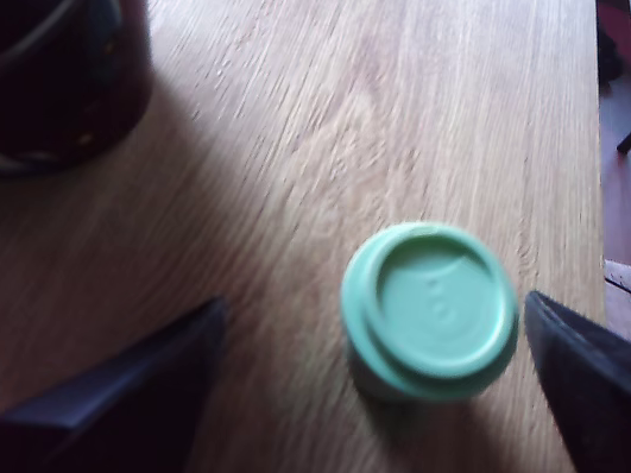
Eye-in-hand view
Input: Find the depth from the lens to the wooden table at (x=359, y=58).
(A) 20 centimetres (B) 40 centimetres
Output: A
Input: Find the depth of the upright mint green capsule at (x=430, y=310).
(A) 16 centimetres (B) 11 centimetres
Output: B
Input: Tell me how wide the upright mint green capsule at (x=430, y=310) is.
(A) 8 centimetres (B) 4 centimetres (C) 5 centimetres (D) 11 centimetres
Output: B
